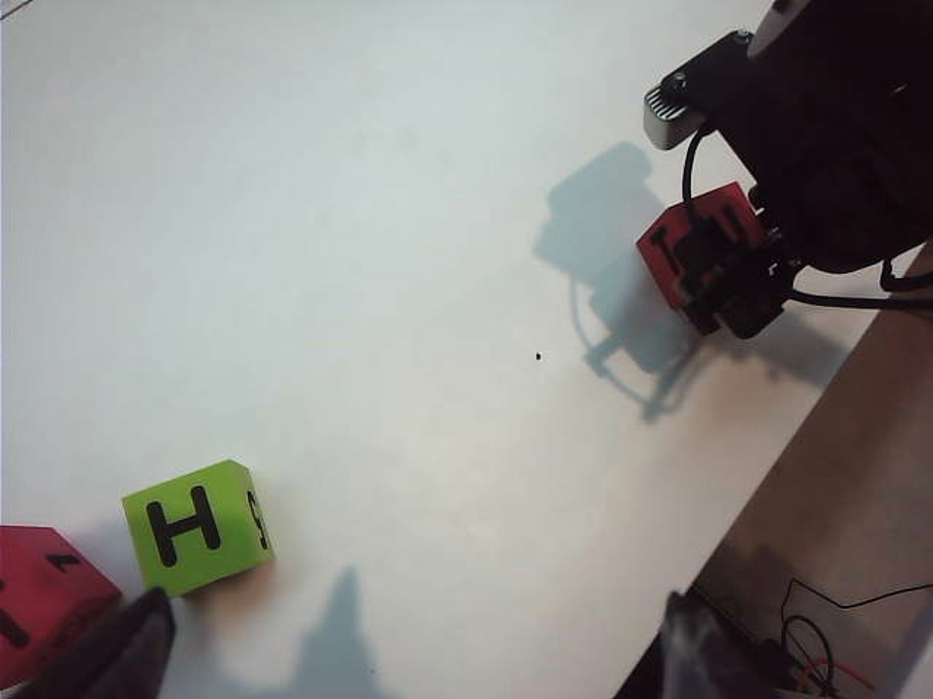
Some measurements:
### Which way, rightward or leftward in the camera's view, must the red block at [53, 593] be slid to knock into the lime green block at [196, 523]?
rightward

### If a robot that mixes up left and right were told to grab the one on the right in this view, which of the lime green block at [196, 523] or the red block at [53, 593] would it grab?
the red block

